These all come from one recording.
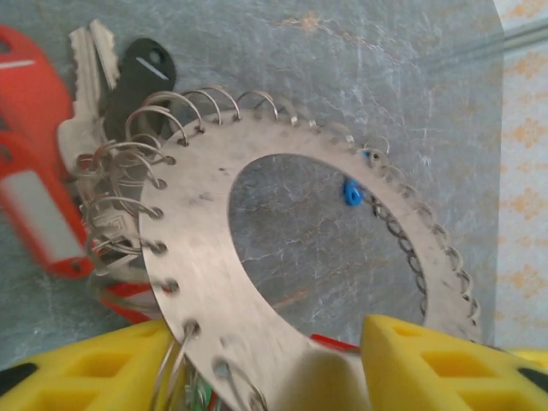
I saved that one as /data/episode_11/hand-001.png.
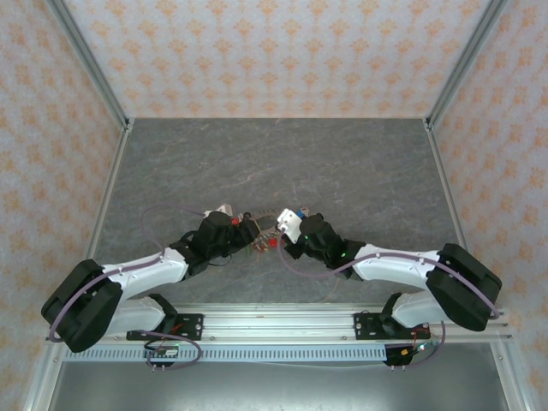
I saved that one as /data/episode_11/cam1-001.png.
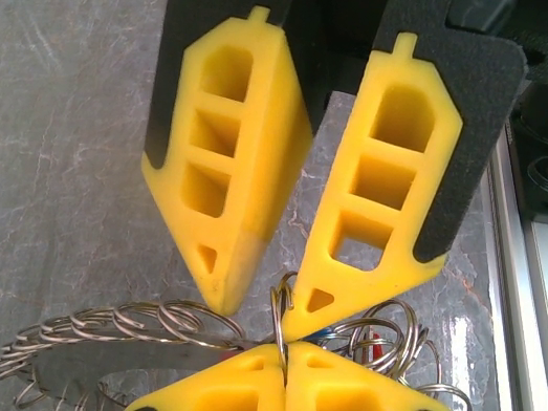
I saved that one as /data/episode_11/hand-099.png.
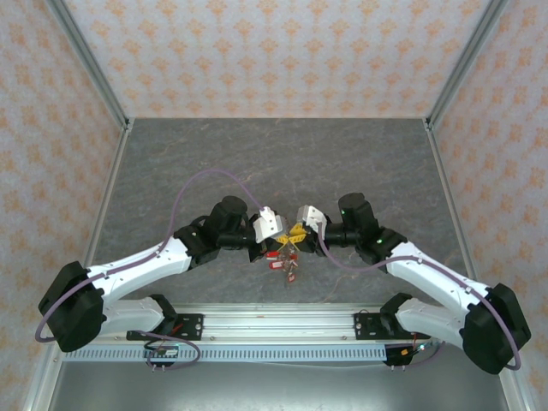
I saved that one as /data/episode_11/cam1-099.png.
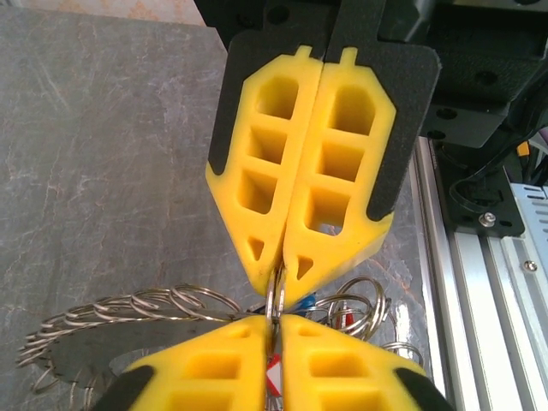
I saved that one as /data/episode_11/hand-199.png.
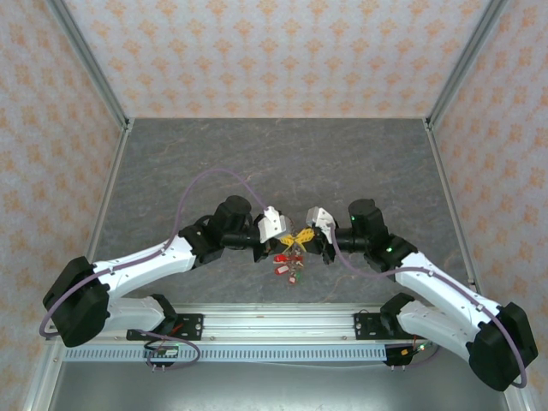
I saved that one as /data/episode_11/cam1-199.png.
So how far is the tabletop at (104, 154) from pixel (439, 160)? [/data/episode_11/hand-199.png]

~36.1 cm

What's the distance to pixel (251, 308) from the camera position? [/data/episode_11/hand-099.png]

Roughly 26.9 cm.

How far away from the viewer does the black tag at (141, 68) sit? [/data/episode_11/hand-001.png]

It's roughly 13.0 cm from the lens.

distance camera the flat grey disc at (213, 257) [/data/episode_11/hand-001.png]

Roughly 9.3 cm from the viewpoint.

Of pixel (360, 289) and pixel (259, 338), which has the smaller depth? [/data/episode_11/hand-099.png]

Pixel (360, 289).

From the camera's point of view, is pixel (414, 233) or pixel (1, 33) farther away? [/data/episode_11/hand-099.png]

That's pixel (1, 33).

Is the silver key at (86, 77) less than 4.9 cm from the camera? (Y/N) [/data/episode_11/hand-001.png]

N.

